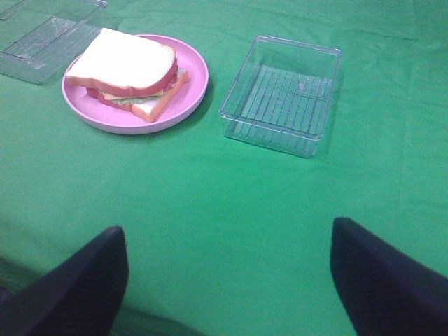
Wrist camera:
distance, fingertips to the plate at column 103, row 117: 40.8 cm.
